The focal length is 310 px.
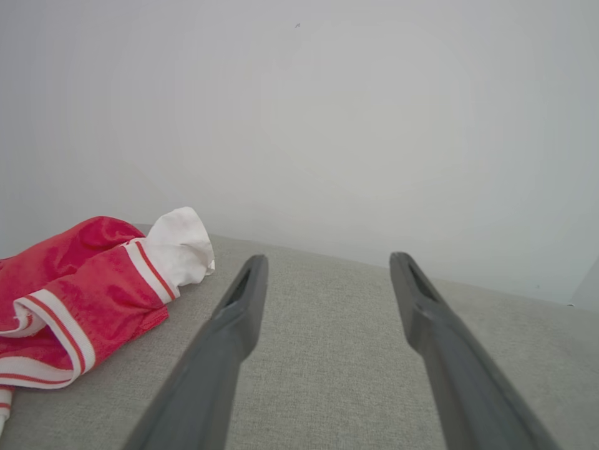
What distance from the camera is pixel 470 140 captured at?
0.550 meters

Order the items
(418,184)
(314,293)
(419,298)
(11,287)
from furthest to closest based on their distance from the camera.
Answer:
1. (418,184)
2. (314,293)
3. (11,287)
4. (419,298)

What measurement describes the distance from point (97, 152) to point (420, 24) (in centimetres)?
60.8

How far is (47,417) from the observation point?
22.4 cm

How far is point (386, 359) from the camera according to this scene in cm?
29.4

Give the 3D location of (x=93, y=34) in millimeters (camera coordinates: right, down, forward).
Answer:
(-325, -302, 495)

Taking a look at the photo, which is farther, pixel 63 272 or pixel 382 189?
pixel 382 189

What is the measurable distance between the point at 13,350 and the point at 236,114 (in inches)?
17.02

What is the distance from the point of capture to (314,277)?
40.9 centimetres

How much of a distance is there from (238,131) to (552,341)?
558 millimetres

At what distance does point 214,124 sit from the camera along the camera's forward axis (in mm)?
553

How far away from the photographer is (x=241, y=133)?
55.8cm

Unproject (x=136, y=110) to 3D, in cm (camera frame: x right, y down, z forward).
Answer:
(-28.1, -19.8, 54.8)

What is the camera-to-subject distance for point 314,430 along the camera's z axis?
0.762 feet

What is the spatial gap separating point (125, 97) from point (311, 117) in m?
0.316

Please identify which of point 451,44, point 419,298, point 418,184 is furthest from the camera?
point 418,184

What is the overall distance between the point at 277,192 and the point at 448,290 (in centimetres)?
35.1

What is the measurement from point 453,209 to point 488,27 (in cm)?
33.2

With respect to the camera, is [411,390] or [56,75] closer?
[411,390]

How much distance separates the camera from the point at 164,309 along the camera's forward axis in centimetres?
29.6

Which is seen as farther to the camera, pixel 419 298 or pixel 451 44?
pixel 451 44

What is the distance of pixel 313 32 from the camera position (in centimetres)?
48.1

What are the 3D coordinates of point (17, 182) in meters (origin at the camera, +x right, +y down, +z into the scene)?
(-0.538, -0.082, 0.616)
